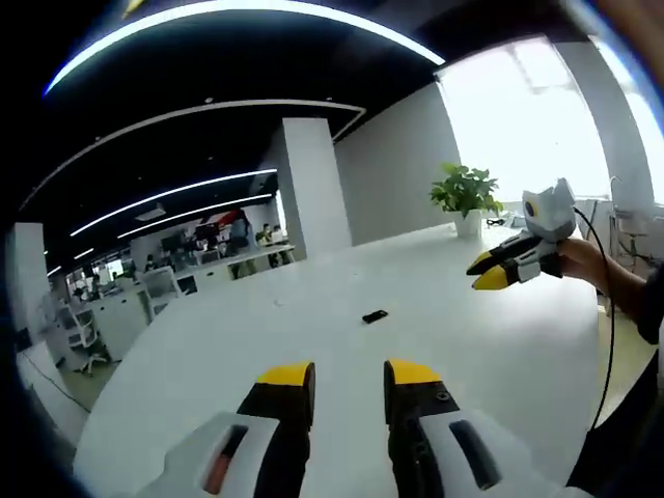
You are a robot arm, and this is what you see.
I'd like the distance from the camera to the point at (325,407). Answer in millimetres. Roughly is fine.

190

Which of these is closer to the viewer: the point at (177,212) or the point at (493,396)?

point at (493,396)

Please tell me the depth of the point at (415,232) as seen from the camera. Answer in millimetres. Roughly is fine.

1405

